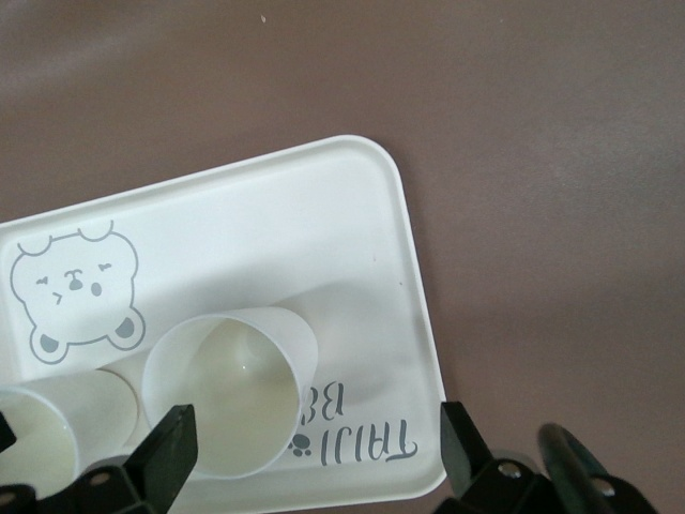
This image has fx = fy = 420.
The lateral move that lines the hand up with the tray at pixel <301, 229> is 0.6 inches left.
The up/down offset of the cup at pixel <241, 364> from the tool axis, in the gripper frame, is 0.8 inches down.
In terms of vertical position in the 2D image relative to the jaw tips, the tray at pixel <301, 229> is further up.
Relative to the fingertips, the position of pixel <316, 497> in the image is lower.
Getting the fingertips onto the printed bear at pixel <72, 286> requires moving 7.2 inches left, 1.0 inches up and 5.2 inches forward.
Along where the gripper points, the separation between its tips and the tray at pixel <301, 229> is 4.2 inches.
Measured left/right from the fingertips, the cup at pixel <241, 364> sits 2.2 inches left.
